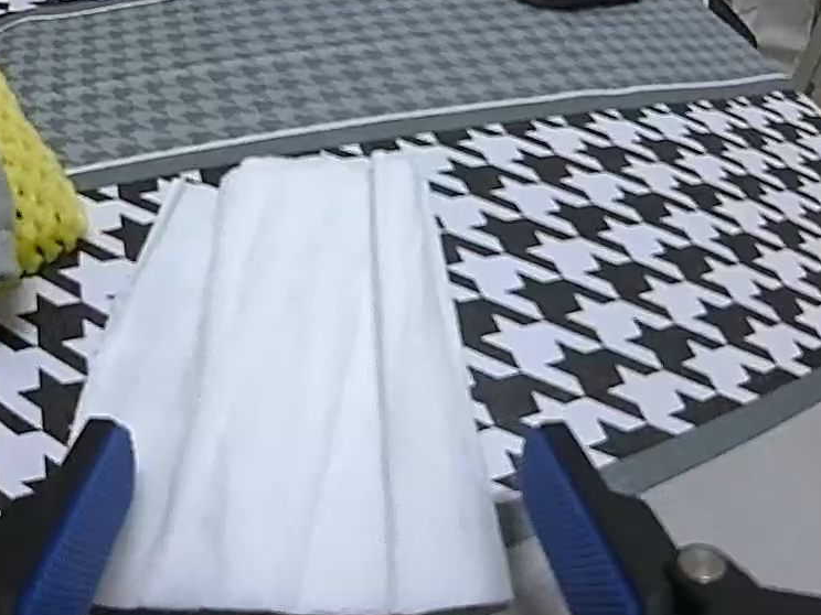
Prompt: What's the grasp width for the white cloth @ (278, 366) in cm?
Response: approx. 8.5 centimetres

